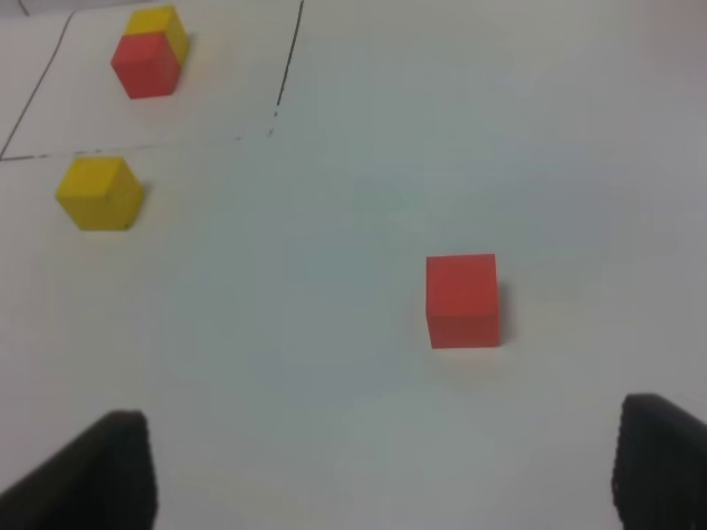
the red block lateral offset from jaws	6 cm to the right.
